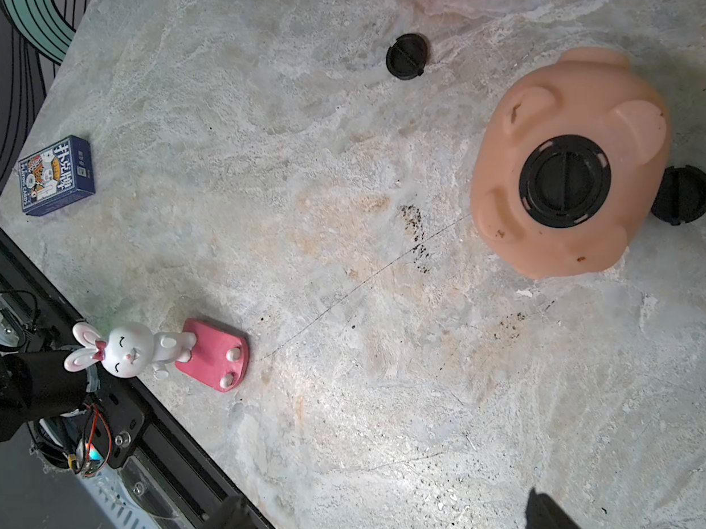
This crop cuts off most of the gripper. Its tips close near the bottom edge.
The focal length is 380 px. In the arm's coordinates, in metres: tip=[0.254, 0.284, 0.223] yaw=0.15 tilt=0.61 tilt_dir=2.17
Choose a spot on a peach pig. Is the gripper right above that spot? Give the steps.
Peach pig: at (585, 250)
Spot straight below the gripper: (460, 390)
Error right in the picture ≈ 0.072 m
Error up in the picture ≈ 0.082 m
Picture right, in the arm's axes = (cos(yaw), sin(yaw)) = (cos(0.15), sin(0.15)) = (0.989, 0.149)
Picture up, in the arm's axes = (-sin(yaw), cos(yaw)) = (-0.149, 0.989)
Move = error right × picture right + error up × picture up = 0.072 × (0.989, 0.149) + 0.082 × (-0.149, 0.989) = (0.059, 0.092) m
Goal = tip + move = (0.254, 0.284) + (0.059, 0.092) = (0.313, 0.376) m
Distance to move = √(0.059² + 0.092²) = 0.109 m
Lined up (within 0.02 m)? 0.109 ≥ 0.02, so no
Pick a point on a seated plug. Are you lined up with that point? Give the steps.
Seated plug: at (564, 181)
Spot straight below the gripper: (460, 390)
Error right in the picture ≈ 0.063 m
Error up in the picture ≈ 0.116 m
Picture right, in the arm's axes = (cos(yaw), sin(yaw)) = (cos(0.15), sin(0.15)) = (0.989, 0.149)
Picture up, in the arm's axes = (-sin(yaw), cos(yaw)) = (-0.149, 0.989)
Move = error right × picture right + error up × picture up = 0.063 × (0.989, 0.149) + 0.116 × (-0.149, 0.989) = (0.045, 0.124) m
Goal = tip + move = (0.254, 0.284) + (0.045, 0.124) = (0.299, 0.408) m
Distance to move = √(0.045² + 0.124²) = 0.132 m
Lined up (within 0.02 m)? 0.132 ≥ 0.02, so no
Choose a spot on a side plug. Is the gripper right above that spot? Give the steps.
Side plug: at (682, 195)
Spot straight below the gripper: (460, 390)
Error right in the picture ≈ 0.148 m
Error up in the picture ≈ 0.130 m
Picture right, in the arm's axes = (cos(yaw), sin(yaw)) = (cos(0.15), sin(0.15)) = (0.989, 0.149)
Picture up, in the arm's axes = (-sin(yaw), cos(yaw)) = (-0.149, 0.989)
Move = error right × picture right + error up × picture up = 0.148 × (0.989, 0.149) + 0.130 × (-0.149, 0.989) = (0.127, 0.151) m
Goal = tip + move = (0.254, 0.284) + (0.127, 0.151) = (0.381, 0.435) m
Distance to move = √(0.127² + 0.151²) = 0.197 m
Lined up (within 0.02 m)? 0.197 ≥ 0.02, so no
